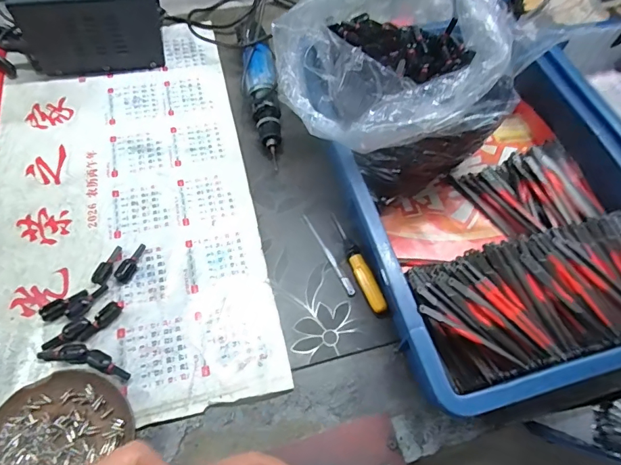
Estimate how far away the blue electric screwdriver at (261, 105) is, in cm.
52.2
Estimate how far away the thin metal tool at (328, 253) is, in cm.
44.6
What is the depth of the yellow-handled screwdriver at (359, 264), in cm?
43.5
